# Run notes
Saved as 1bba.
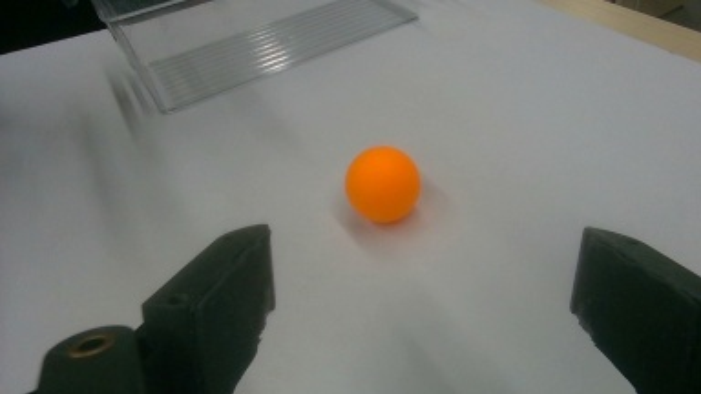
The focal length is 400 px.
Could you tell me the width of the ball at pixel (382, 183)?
3.8cm
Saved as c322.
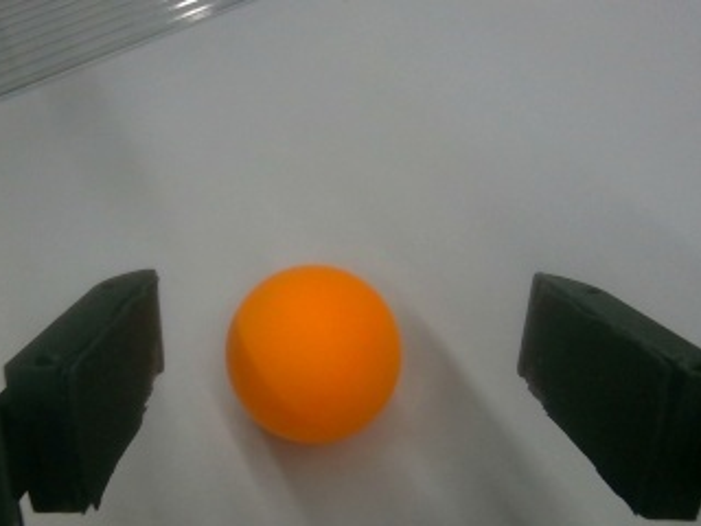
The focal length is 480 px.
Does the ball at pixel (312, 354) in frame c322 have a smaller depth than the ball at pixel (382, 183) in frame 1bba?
Yes
